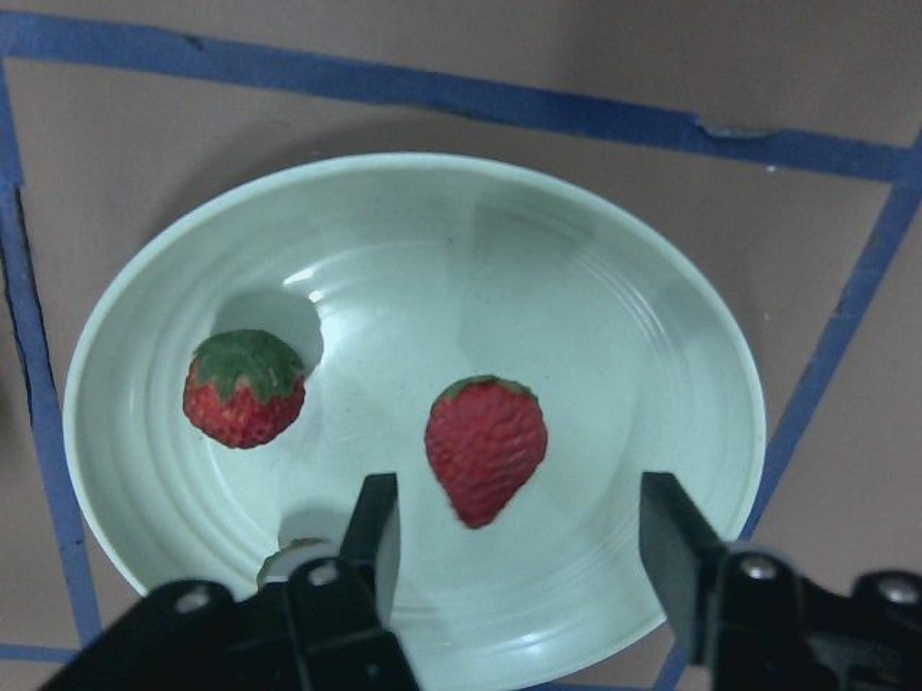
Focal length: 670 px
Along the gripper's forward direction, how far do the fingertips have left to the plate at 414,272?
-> 3.1 centimeters
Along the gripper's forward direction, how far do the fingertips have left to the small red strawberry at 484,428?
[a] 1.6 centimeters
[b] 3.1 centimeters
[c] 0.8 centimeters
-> [b]
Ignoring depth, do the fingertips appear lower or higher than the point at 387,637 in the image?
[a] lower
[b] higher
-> [b]
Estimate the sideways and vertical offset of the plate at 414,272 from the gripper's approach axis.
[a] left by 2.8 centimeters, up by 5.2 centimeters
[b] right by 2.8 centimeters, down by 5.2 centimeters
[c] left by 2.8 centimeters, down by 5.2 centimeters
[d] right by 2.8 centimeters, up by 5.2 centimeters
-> [a]
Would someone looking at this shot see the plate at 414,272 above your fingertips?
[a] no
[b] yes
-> [b]
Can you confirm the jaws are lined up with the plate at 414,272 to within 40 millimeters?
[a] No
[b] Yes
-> [a]
